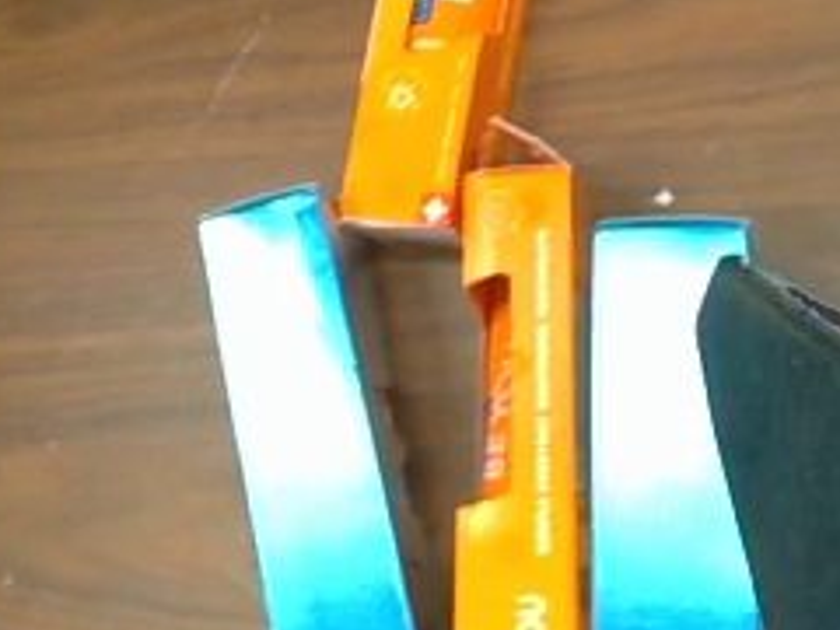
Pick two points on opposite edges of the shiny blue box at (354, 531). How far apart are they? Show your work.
Real size ≈ 4.4 cm
Edges: (257, 549), (412, 521)
Apparent size = √((412 - 257)² + (549 - 521)²) = 158 px
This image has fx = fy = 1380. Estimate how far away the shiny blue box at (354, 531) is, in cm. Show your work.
Depth = focal length × real size / apparent size = 1380 × 4.4 / 158 = 38.4 cm
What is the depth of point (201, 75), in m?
0.500
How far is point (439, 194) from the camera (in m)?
0.412
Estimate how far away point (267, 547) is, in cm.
38.4
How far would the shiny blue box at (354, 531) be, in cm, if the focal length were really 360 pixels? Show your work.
Depth = focal length × real size / apparent size = 360 × 4.4 / 158 = 10.0 cm
